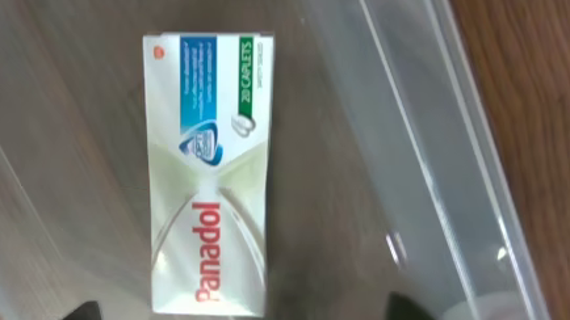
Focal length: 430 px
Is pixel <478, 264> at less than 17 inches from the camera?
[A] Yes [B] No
A
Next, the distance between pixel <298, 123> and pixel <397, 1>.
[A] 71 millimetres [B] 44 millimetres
A
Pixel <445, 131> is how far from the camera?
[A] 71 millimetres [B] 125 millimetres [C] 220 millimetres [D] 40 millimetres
C
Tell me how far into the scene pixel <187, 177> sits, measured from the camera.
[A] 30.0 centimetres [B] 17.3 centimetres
B
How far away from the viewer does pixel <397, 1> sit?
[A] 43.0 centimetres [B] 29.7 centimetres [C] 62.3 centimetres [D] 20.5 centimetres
D
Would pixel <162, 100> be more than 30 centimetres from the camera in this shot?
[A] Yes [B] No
B
